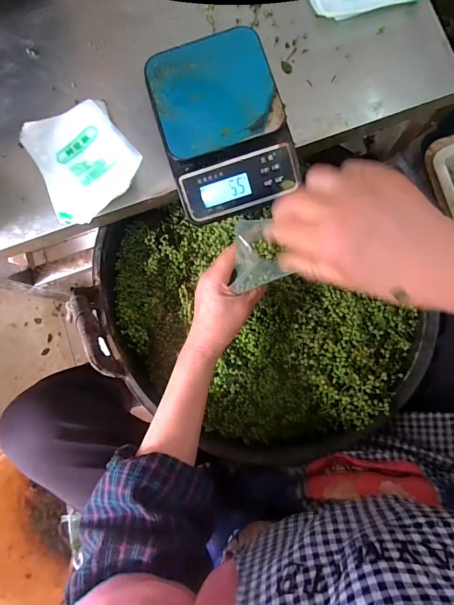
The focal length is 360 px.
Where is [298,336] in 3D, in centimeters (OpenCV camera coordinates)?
(9.3, 4.4, 46.6)

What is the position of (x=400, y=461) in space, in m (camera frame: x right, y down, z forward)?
(0.200, 0.183, 0.410)

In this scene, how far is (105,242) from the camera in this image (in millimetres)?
524

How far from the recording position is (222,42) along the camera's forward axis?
0.442m

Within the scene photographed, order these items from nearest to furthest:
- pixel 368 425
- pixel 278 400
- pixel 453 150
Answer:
pixel 368 425
pixel 278 400
pixel 453 150

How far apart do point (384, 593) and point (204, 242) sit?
1.498ft

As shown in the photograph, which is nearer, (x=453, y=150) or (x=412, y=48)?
(x=412, y=48)

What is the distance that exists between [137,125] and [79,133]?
0.254 feet

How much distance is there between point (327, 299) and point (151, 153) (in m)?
0.315

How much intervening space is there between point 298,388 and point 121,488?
0.243 meters

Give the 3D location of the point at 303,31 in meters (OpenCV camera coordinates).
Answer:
(0.105, -0.373, 0.491)

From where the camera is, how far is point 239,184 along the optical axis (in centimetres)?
44.8

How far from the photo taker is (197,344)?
377 millimetres

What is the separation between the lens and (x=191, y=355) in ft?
1.231

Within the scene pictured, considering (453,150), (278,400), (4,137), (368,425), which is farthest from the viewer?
(453,150)

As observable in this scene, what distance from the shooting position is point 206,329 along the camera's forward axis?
1.239 feet

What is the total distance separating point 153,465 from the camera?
31.9 centimetres

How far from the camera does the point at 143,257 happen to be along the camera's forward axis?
1.851ft

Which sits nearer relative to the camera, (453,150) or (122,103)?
(122,103)

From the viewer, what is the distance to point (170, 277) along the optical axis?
0.531 m

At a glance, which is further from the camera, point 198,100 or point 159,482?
point 198,100

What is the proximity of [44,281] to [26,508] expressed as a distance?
1.909 ft

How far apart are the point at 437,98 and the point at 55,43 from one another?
1.803 feet
